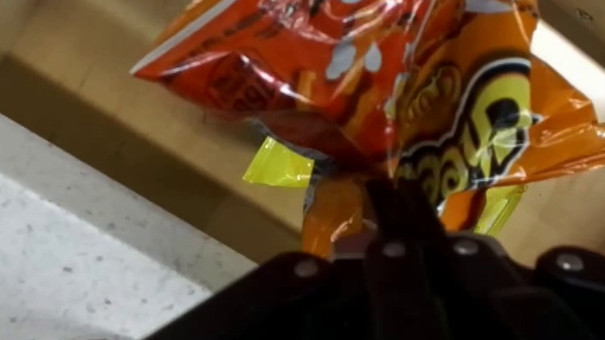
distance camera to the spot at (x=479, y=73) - 16.0 cm
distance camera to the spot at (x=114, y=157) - 34.5 cm
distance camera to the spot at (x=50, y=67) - 32.7 cm
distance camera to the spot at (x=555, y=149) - 17.0 cm
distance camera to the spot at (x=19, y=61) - 32.4 cm
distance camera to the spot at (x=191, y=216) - 36.0 cm
